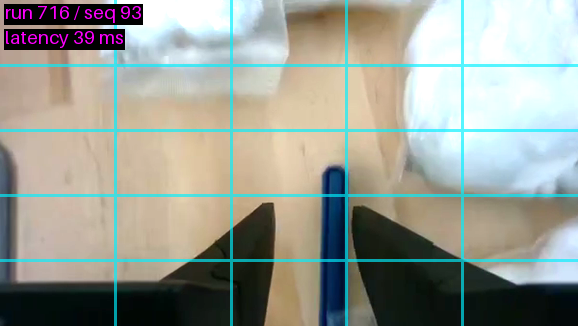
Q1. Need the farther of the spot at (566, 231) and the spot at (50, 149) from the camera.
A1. My answer is the spot at (50, 149).

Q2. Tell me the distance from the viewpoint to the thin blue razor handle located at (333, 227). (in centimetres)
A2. Looks like 12.4 cm.

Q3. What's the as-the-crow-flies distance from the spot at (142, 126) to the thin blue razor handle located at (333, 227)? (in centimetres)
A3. I'd say 9.5 cm.

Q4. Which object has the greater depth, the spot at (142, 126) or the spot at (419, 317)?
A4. The spot at (142, 126) is farther.

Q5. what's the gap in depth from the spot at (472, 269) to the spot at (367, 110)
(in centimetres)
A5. By about 6.7 cm.

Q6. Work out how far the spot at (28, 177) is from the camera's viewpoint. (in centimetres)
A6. That's 14.2 cm.

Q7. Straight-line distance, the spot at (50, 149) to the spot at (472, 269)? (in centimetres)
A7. The distance is about 17.1 cm.

